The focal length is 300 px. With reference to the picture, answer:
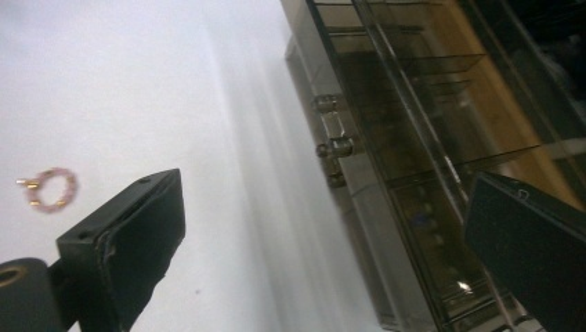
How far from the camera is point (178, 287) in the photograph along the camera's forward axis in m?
0.186

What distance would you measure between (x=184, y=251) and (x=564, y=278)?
0.609 feet

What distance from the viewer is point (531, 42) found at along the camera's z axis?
0.208m

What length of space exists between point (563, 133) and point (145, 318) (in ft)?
0.951

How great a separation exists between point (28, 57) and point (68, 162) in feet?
0.293

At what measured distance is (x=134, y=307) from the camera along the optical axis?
64 millimetres

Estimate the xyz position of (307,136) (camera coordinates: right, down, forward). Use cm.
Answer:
(1.2, -2.5, 25.2)

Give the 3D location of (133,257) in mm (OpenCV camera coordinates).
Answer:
(-34, 20, 64)

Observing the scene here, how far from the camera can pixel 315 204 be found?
23.1cm

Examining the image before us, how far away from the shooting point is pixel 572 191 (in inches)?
7.82

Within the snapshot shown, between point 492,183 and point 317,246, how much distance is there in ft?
0.496

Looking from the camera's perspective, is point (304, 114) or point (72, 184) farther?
point (304, 114)

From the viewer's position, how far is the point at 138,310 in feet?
0.215

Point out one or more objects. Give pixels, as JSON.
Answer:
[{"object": "box", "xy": [415, 159]}, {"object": "bracelet", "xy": [47, 188]}]

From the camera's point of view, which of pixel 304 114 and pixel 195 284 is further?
pixel 304 114

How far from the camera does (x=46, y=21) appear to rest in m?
0.229

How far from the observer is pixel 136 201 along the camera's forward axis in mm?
68

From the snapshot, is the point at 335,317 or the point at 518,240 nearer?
the point at 518,240
